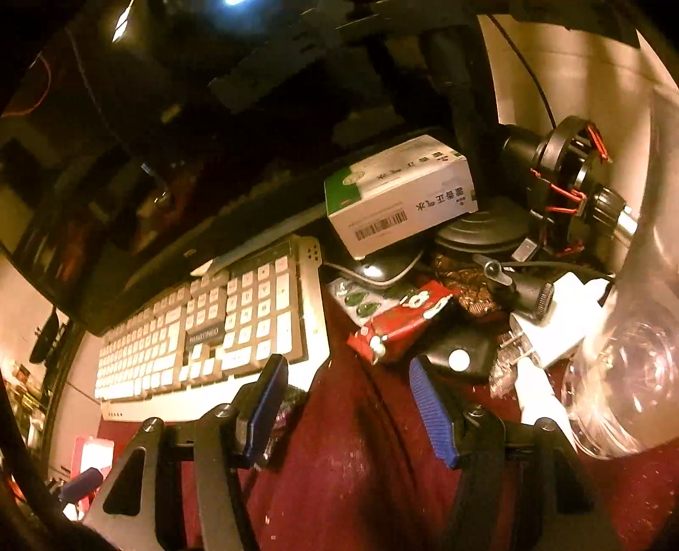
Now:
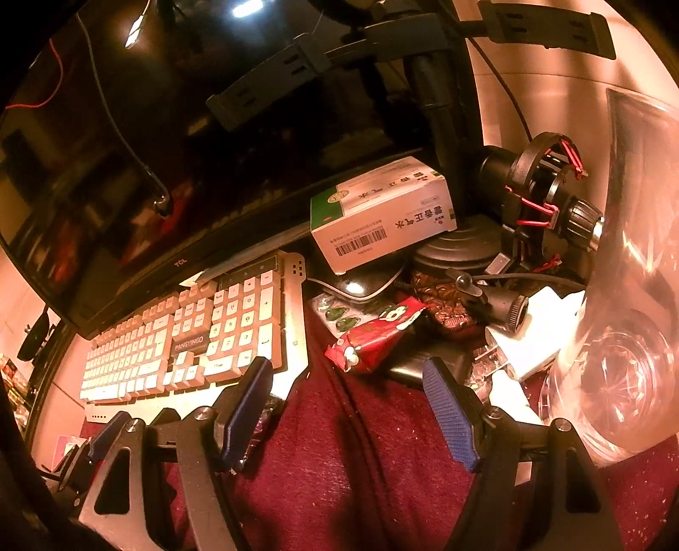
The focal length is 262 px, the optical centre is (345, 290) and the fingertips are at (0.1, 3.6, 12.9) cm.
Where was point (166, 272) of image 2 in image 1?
[175, 263]
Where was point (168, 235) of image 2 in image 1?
[175, 223]
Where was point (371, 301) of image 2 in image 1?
[392, 285]
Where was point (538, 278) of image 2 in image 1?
[565, 267]
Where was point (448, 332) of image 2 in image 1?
[473, 318]
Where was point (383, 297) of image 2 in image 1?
[404, 281]
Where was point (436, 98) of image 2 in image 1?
[454, 75]
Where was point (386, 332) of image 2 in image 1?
[412, 320]
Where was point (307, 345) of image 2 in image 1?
[328, 333]
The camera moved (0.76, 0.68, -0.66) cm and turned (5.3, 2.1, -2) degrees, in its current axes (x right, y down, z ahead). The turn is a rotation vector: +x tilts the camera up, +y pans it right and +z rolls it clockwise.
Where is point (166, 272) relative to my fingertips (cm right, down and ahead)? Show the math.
Same point in image 1: (175, 263)
Lens distortion: too large to triangulate
Depth ~ 26.7 cm
Right of the camera ~ -22.2 cm
Down from the camera ~ -2.2 cm
Offset = (right, down, depth) - fingertips = (-22.2, -2.2, 26.7) - (0.1, 3.6, 12.9) = (-22.3, -5.8, 13.8) cm
Between the fingers? no
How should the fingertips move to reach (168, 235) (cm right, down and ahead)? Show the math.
Same point in image 1: (175, 223)
Lens distortion: too large to triangulate
Depth ~ 23.6 cm
Right of the camera ~ -19.6 cm
Down from the camera ~ -6.2 cm
Offset = (right, down, depth) - fingertips = (-19.6, -6.2, 23.6) - (0.1, 3.6, 12.9) = (-19.7, -9.8, 10.7) cm
Between the fingers? no
